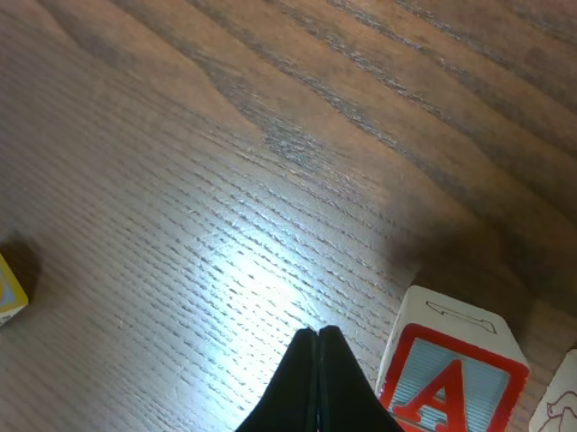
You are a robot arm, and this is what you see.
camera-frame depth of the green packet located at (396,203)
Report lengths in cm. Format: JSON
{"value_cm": null}
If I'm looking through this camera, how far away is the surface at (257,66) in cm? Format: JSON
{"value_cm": 13}
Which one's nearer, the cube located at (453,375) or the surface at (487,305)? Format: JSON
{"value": "cube located at (453,375)"}
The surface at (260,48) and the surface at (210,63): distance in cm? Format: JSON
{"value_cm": 2}
